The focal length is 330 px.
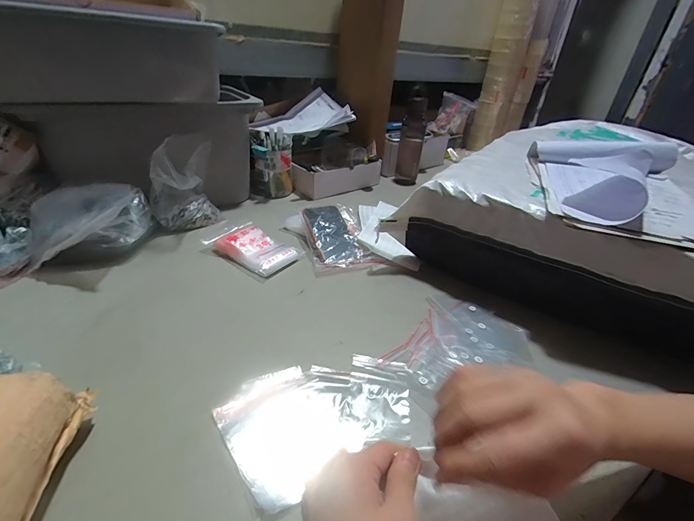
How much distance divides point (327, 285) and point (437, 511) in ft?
1.085

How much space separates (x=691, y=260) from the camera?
368mm

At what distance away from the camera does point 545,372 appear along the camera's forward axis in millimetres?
412

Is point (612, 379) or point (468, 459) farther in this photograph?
point (612, 379)

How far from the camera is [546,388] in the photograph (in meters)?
0.217

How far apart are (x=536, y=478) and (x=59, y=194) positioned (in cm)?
67.9

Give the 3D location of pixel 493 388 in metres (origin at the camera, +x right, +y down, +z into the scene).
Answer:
(0.099, 0.087, 0.224)

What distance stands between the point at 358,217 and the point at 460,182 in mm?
242

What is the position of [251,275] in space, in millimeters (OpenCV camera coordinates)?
(-157, 25, 541)

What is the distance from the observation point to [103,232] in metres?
0.524

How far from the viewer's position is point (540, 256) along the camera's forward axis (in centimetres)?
46.7

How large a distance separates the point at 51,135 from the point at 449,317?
69.5 centimetres

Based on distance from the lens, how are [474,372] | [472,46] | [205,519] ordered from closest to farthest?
1. [474,372]
2. [205,519]
3. [472,46]

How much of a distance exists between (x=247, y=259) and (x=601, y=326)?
54.3 centimetres

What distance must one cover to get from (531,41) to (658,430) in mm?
1371

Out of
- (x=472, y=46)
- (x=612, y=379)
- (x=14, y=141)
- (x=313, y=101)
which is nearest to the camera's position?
(x=612, y=379)

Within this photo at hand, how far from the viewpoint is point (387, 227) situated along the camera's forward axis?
55.1 cm

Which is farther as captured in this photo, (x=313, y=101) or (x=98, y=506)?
(x=313, y=101)

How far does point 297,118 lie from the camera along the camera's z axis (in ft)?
3.146

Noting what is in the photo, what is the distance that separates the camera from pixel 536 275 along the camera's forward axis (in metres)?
0.483

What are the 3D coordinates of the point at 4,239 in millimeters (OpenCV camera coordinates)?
(-511, -32, 493)

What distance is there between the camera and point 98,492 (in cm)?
29.5

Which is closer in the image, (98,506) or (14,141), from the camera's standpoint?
(98,506)
